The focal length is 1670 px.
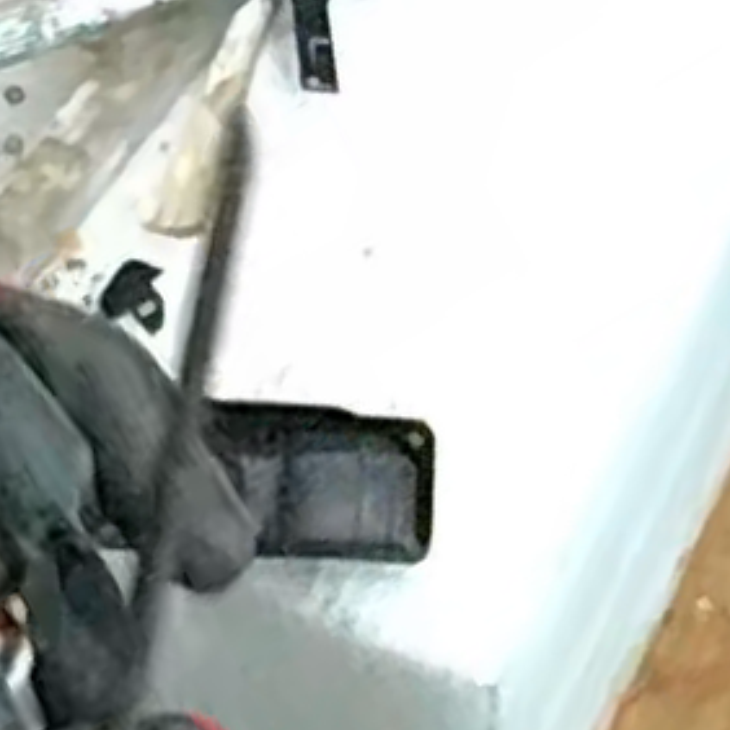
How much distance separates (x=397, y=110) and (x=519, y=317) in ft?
0.37

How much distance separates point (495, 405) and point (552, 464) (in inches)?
1.31

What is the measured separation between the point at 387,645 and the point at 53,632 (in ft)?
0.84

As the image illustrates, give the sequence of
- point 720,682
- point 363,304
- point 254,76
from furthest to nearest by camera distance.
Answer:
point 720,682 → point 254,76 → point 363,304

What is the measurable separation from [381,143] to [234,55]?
0.08 metres

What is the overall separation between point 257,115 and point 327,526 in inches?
8.07

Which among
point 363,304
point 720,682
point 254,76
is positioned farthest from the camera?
point 720,682

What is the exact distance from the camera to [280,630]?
0.56 metres

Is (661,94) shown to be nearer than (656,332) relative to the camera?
No

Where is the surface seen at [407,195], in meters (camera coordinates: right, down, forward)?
(0.017, -0.068, 0.672)

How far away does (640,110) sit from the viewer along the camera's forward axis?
0.71 meters

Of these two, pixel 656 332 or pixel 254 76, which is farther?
pixel 254 76

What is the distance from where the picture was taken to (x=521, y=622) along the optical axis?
546mm

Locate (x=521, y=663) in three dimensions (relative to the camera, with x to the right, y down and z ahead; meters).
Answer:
(0.051, 0.098, 0.553)

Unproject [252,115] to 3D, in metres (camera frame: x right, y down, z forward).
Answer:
(-0.047, -0.104, 0.694)

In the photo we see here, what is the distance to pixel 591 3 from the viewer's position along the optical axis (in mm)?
744

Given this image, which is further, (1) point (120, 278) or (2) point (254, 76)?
(2) point (254, 76)

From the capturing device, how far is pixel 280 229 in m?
0.66

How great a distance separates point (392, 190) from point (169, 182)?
90 mm

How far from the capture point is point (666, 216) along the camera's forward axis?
674 mm

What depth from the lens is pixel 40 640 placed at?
29.7cm

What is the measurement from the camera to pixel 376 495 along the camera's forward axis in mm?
571

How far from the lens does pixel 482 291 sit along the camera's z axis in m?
0.65
